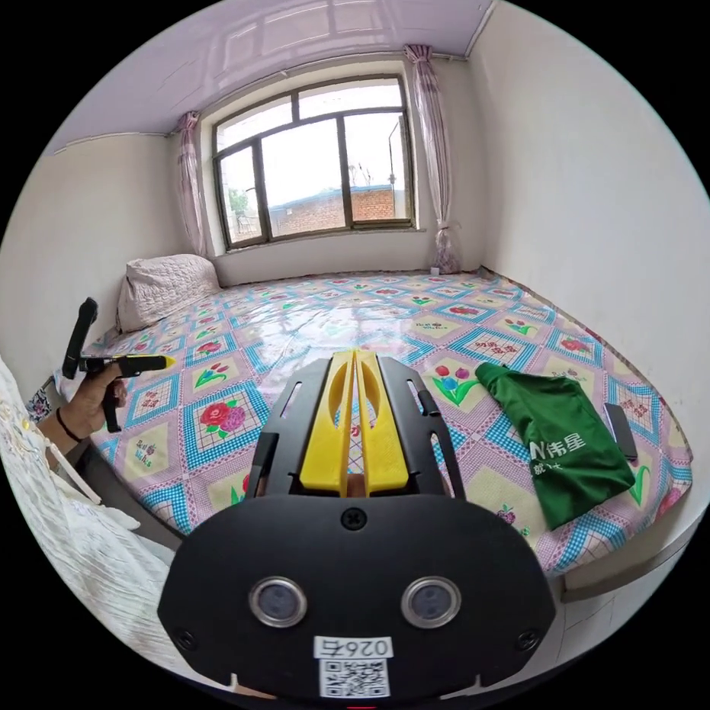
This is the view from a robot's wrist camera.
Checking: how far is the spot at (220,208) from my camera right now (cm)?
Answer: 197 cm
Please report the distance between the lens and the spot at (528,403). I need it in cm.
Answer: 40 cm
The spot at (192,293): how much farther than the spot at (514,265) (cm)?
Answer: 50 cm
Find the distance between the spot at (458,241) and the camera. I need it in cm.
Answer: 171 cm
